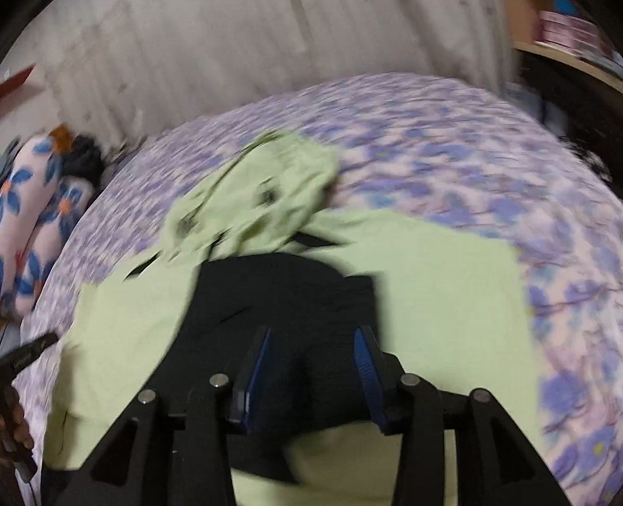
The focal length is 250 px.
Question: For the log: distance between the point at column 214, row 312 and the point at column 288, row 296? Roughly is fine.
Answer: About 7 centimetres, straight-line.

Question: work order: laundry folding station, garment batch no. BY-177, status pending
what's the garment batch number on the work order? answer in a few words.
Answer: batch no. BY-177

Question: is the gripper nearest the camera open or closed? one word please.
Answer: open

Question: how far apart the point at column 454, row 287 and the point at column 359, row 178
Roughly is fine.
Answer: That's roughly 20 centimetres.

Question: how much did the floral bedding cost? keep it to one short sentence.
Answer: i can't tell the price from a photo.

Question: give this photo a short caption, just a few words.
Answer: robot grippers over clothing on a floral bed

